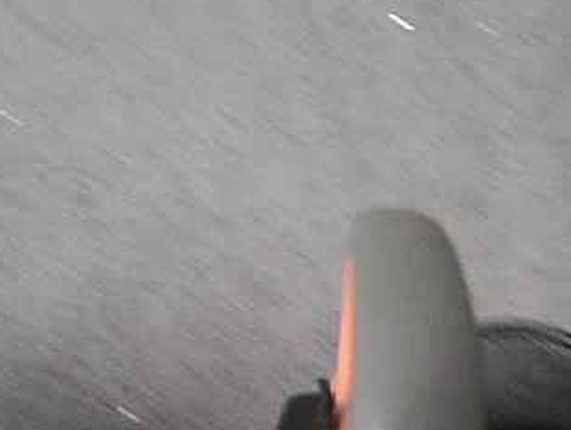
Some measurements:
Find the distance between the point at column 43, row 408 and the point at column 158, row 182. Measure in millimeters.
About 131 mm, straight-line.
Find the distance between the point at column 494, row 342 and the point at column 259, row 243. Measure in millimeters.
About 185 mm, straight-line.
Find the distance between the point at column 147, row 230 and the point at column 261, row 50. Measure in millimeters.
About 129 mm, straight-line.
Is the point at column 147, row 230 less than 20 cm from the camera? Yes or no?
No
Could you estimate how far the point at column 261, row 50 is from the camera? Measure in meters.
0.533 m.
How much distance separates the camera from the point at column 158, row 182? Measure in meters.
Looks like 0.500 m.
